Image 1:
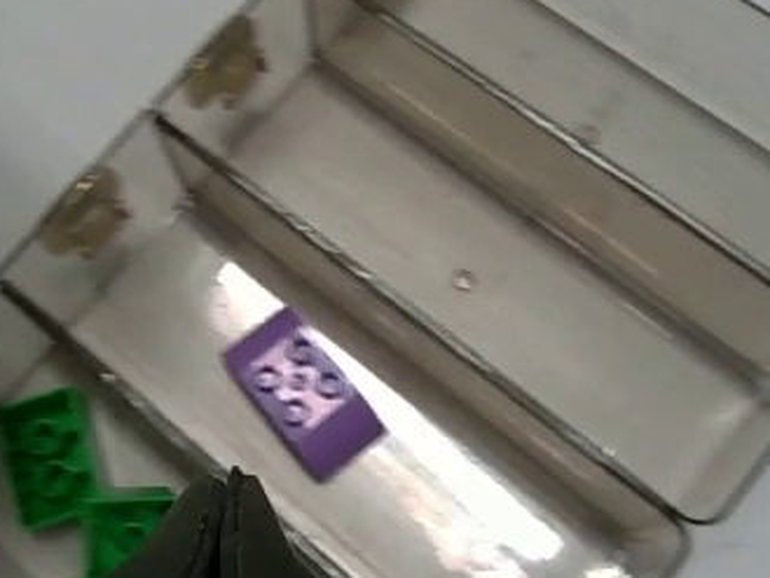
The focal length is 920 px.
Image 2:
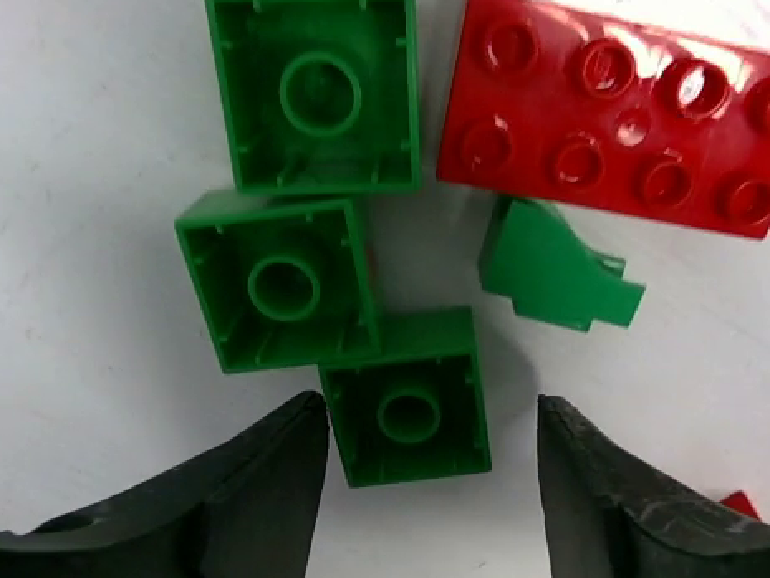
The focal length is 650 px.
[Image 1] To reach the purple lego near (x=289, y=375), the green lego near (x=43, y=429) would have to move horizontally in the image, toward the right.
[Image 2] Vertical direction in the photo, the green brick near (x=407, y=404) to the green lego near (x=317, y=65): up.
